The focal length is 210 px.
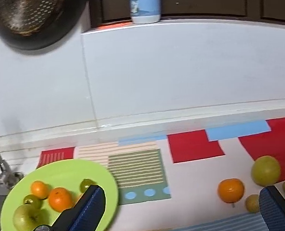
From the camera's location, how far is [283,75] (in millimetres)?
427

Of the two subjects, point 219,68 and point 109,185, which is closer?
point 109,185

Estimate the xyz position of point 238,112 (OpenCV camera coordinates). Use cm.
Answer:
(21.7, -0.9, 45.0)

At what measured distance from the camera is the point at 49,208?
1.010ft

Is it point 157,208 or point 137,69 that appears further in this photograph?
point 137,69

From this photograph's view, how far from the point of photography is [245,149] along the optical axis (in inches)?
15.24

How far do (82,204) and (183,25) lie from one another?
0.374 m

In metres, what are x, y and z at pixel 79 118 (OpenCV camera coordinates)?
(-0.139, 0.005, 0.452)

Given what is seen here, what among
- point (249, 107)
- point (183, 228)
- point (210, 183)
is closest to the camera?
point (183, 228)

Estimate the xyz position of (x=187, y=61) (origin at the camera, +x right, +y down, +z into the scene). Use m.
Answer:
(0.087, -0.110, 0.411)

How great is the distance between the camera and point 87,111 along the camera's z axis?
0.446 meters

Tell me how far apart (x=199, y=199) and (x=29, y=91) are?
40.0 centimetres

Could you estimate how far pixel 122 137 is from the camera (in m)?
0.457

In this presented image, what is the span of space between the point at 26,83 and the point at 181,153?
36.2cm

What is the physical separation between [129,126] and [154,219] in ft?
0.720

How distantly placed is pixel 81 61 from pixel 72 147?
0.186m

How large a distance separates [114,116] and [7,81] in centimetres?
26.5

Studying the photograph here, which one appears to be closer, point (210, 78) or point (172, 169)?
point (172, 169)

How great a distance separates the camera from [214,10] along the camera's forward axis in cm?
42.7

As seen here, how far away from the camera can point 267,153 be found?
0.361 m

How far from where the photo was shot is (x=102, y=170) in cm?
36.3

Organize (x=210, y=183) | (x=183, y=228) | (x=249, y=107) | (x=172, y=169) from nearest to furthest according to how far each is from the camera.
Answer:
(x=183, y=228) → (x=210, y=183) → (x=172, y=169) → (x=249, y=107)

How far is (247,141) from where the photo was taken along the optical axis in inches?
16.07
